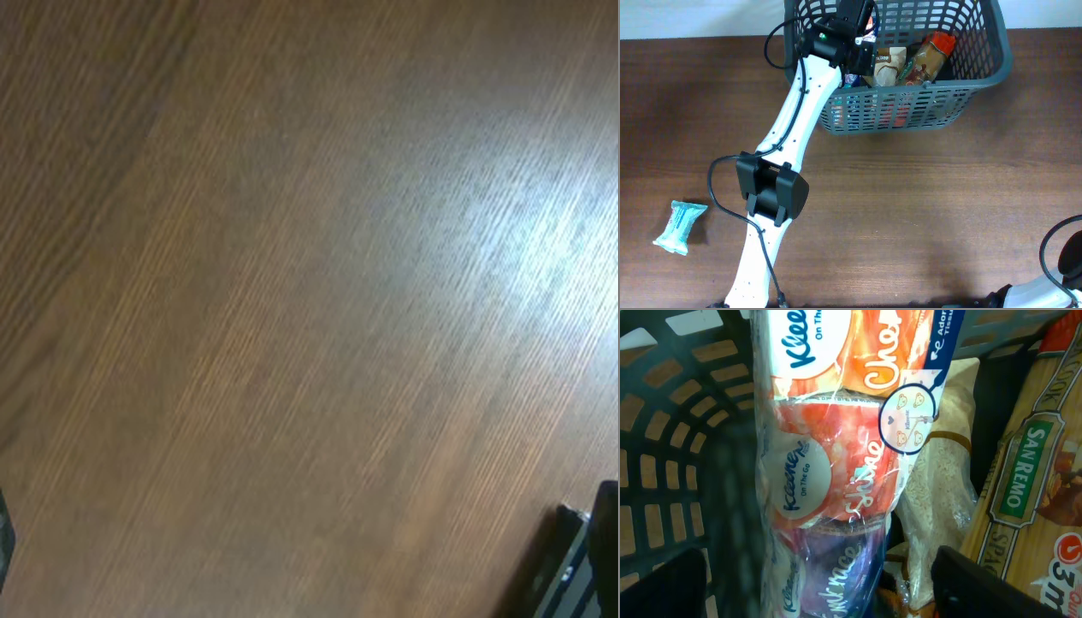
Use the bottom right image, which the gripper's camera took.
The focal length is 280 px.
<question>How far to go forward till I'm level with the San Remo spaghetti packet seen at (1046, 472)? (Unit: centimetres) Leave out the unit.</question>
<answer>8.2</answer>
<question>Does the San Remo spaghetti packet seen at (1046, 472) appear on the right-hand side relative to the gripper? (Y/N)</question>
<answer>Y.</answer>
